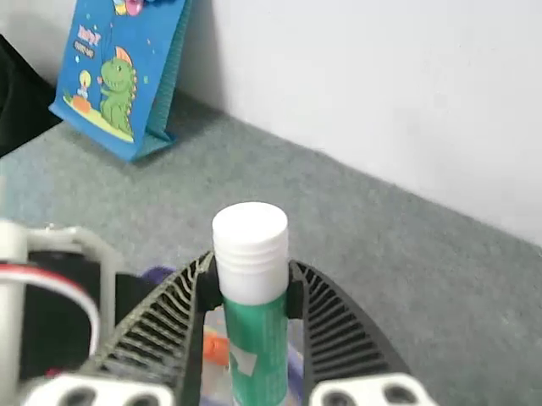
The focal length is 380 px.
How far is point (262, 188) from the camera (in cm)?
52.7
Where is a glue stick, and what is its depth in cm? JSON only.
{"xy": [249, 230], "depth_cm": 11.2}
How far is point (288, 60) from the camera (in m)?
0.50
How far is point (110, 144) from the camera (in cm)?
60.0
